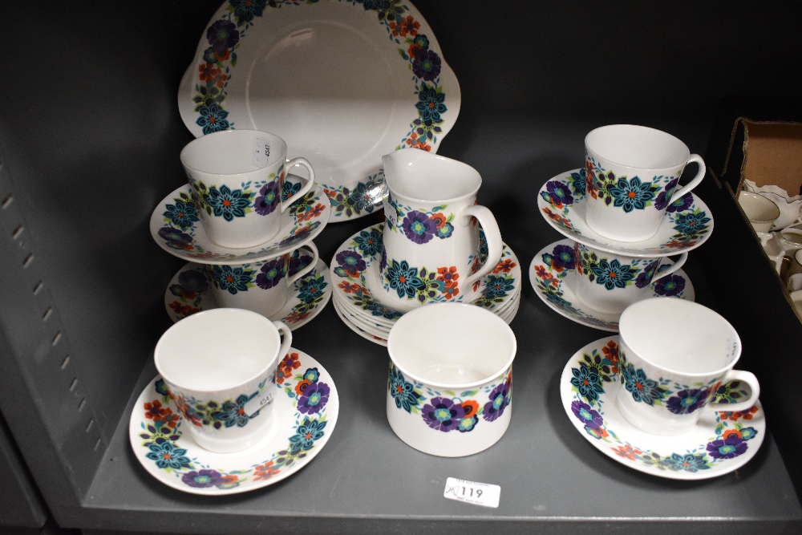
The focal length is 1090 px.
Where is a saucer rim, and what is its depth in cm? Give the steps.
Location: (244, 453)
Edges: (138, 460), (338, 415)
Span in the image = √((338 - 138)² + (460 - 415)²) = 205 px
Physical span ≈ 14.6 cm
Depth = focal length × physical span / span in the image = 1090 × 14.6 / 205 = 77.6 cm
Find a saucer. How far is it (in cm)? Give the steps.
Location: (245, 464)
Edges: (136, 457), (337, 414)
Span in the image = √((337 - 136)² + (457 - 414)²) = 206 px
Physical span ≈ 14.6 cm
Depth = focal length × physical span / span in the image = 1090 × 14.6 / 206 = 77.3 cm
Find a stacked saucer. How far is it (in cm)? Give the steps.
Location: (375, 302)
Edges: (334, 285), (520, 288)
Span in the image = √((520 - 334)² + (288 - 285)²) = 186 px
Physical span ≈ 15.1 cm
Depth = focal length × physical span / span in the image = 1090 × 15.1 / 186 = 88.5 cm
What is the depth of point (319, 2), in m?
0.895
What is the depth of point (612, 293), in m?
0.879
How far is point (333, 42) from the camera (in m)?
0.911
